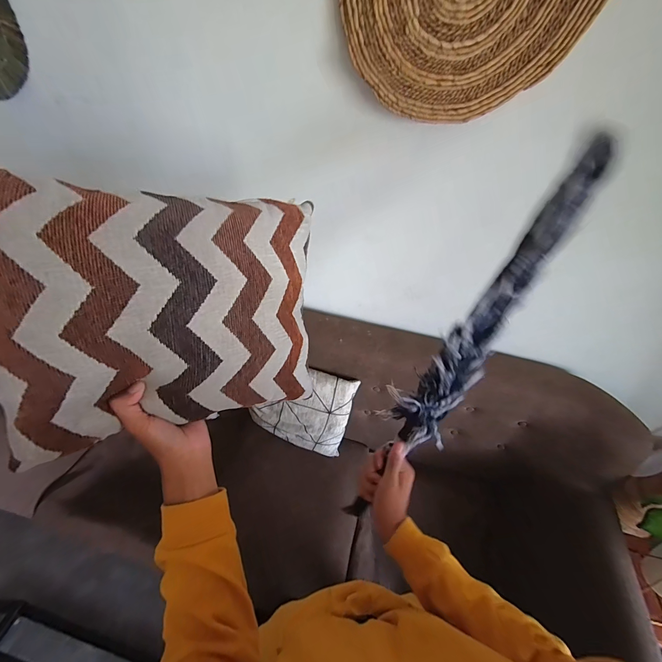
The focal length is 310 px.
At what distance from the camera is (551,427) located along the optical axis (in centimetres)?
86.3

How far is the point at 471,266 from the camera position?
689 millimetres

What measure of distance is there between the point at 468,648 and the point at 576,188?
49.2 cm

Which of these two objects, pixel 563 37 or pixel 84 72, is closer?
pixel 563 37

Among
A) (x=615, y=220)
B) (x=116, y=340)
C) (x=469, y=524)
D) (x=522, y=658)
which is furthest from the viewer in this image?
(x=469, y=524)

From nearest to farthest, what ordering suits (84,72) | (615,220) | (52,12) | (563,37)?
1. (563,37)
2. (52,12)
3. (84,72)
4. (615,220)

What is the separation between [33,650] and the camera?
107.6 centimetres

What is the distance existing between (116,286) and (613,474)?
1127 mm

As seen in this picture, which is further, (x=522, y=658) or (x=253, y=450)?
(x=253, y=450)

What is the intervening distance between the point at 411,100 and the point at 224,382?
0.547 metres

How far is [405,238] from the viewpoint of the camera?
752 millimetres

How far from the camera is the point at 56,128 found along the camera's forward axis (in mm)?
732

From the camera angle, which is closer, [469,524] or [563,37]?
[563,37]

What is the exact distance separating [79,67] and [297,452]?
1144mm

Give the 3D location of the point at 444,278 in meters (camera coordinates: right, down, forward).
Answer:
(0.274, -0.127, 0.740)

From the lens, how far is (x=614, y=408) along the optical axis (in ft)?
2.595

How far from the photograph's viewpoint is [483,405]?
0.921 metres

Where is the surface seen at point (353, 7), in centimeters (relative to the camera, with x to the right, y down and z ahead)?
(3.4, -49.2, 46.4)

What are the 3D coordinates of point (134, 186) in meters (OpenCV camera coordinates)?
(-0.510, -0.377, 0.794)

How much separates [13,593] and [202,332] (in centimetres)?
157.0

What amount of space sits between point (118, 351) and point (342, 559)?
0.948 meters

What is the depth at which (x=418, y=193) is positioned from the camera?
2.274 ft

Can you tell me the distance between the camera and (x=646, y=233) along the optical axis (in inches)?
32.70
